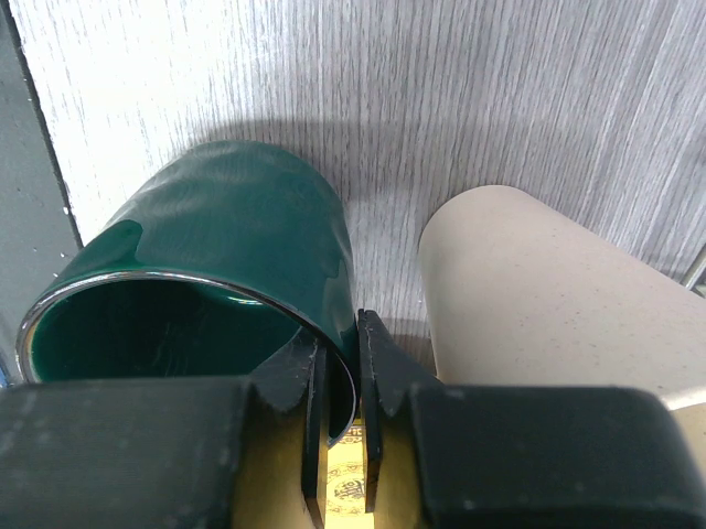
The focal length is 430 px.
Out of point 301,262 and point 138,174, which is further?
point 138,174

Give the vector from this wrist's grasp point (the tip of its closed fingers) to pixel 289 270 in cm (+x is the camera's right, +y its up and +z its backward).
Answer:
(-1.3, 1.6, 4.3)

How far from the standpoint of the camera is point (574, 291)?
0.105 m

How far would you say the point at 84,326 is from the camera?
0.123 m

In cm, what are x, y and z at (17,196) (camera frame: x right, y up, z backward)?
(-14.0, 2.8, -17.7)

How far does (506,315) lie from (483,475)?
0.086 metres

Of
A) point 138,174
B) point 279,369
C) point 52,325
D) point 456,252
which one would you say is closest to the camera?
point 279,369

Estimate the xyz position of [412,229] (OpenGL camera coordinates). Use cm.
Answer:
(2.6, 1.5, -19.5)

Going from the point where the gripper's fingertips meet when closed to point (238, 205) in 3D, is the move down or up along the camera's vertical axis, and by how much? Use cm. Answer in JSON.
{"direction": "up", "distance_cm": 3.4}

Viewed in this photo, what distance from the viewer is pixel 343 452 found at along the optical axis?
0.236m

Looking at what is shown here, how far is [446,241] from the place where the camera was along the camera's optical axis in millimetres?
166

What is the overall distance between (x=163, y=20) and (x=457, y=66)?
0.105m

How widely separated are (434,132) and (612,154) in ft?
0.258

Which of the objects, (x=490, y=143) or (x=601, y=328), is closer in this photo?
(x=601, y=328)

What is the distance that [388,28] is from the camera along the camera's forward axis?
0.501 ft

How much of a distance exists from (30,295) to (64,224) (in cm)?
4.7

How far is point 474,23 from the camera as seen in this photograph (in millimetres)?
153

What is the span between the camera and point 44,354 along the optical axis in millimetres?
109

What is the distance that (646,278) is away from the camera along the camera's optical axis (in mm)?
104

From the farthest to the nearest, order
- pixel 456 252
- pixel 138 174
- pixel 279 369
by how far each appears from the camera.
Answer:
pixel 138 174
pixel 456 252
pixel 279 369

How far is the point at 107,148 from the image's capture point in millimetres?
169

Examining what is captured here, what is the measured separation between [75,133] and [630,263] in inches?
7.68

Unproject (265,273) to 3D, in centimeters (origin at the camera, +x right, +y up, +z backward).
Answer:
(-2.1, -0.2, -10.0)

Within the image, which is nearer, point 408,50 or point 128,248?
point 128,248

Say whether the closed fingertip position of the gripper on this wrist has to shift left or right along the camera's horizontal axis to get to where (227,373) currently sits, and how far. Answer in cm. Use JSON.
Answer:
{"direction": "left", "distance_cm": 4.6}

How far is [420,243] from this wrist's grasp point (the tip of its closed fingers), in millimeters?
63

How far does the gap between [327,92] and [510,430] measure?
6.05 inches
